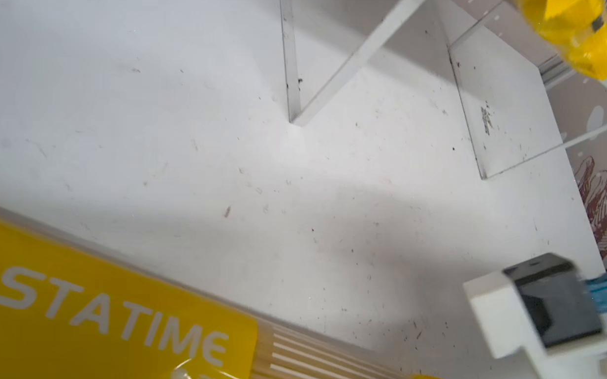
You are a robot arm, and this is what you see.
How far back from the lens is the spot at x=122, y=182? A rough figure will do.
About 20 cm from the camera.

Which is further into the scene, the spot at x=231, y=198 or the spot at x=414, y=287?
Looks like the spot at x=414, y=287.

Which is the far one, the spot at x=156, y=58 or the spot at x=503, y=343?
Looks like the spot at x=156, y=58.

